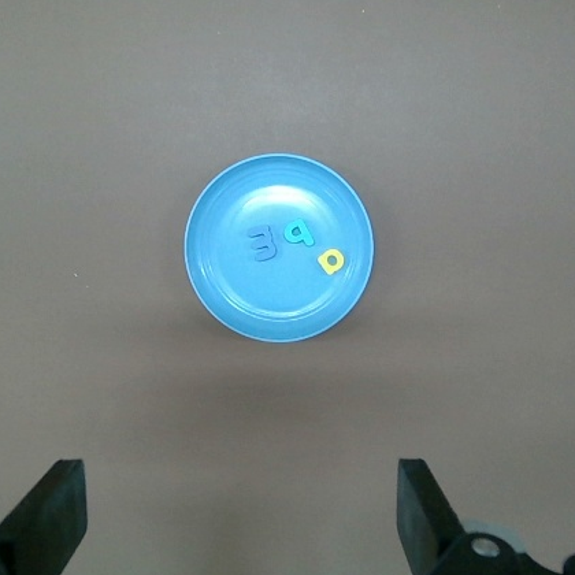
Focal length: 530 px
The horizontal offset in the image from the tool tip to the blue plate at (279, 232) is 1.3 centimeters right.
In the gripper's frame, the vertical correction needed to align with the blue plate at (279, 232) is 6.9 centimeters up.
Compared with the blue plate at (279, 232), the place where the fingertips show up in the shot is lower.
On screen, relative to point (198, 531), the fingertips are higher.
